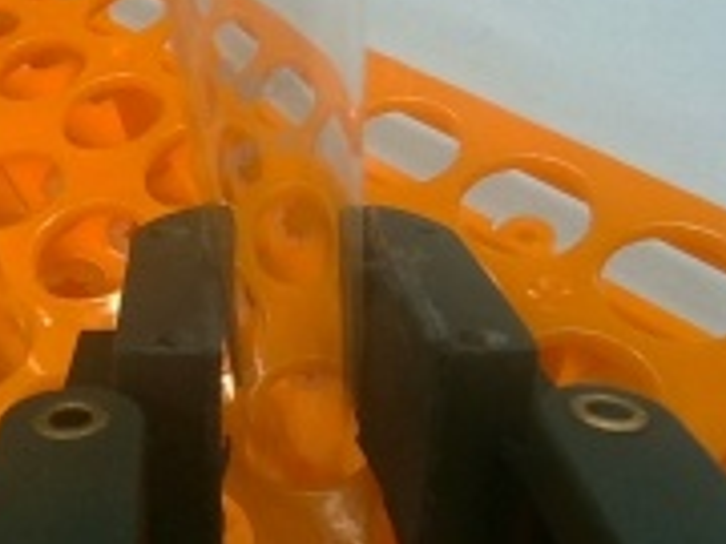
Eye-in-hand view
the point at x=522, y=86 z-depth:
220 millimetres.
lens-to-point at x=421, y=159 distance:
144 millimetres.
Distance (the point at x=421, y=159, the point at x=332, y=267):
62 millimetres.
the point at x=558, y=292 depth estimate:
120 millimetres.
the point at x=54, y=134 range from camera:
144 millimetres.
